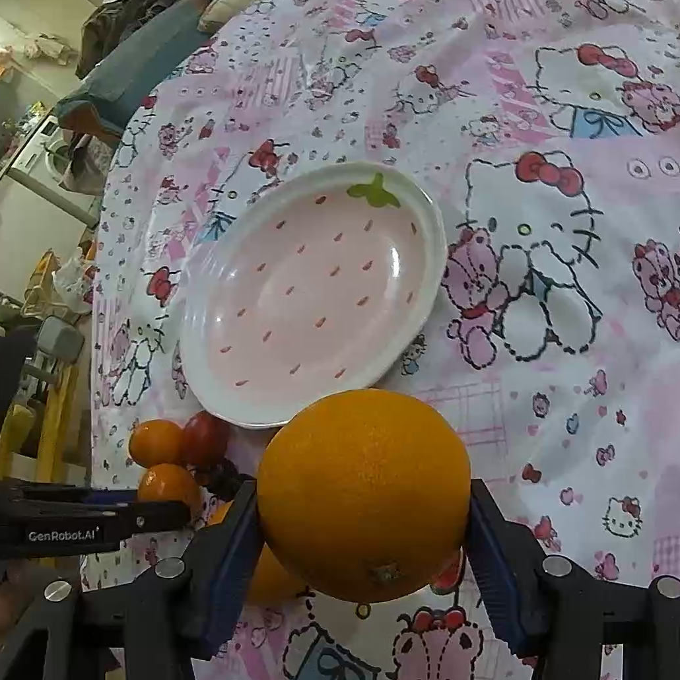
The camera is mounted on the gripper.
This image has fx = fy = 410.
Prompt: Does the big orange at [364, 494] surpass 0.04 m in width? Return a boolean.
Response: True

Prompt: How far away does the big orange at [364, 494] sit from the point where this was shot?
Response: 92 mm or so.

